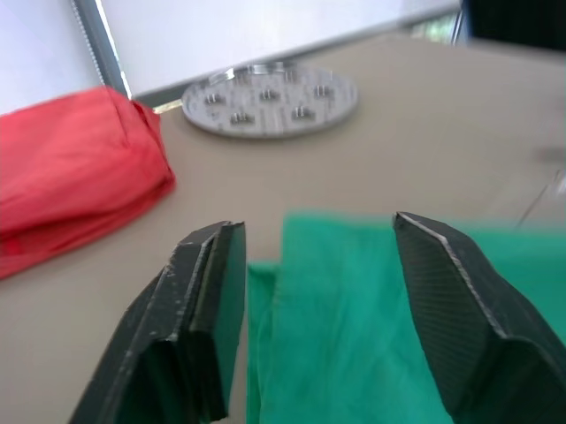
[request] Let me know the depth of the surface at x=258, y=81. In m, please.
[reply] around 0.497m
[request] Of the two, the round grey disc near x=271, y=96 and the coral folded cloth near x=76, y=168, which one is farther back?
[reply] the round grey disc
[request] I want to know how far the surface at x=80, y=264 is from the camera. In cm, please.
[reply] around 25.4cm
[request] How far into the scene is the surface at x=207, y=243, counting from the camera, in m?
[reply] around 0.074m
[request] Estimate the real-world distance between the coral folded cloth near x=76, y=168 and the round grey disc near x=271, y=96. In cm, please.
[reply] around 25.8cm
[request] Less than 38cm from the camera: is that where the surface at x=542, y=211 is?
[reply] yes
